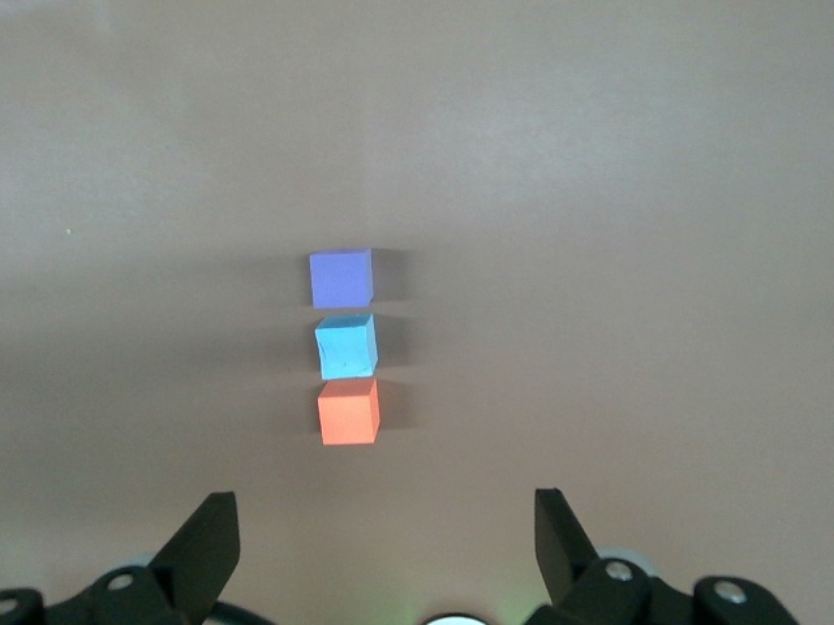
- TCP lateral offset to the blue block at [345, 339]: left 7.2 cm
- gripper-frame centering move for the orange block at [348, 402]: left 7.0 cm, down 9.4 cm
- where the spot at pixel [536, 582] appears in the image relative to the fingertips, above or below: below
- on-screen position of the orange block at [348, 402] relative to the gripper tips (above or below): above
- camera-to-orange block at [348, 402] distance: 59.4 cm
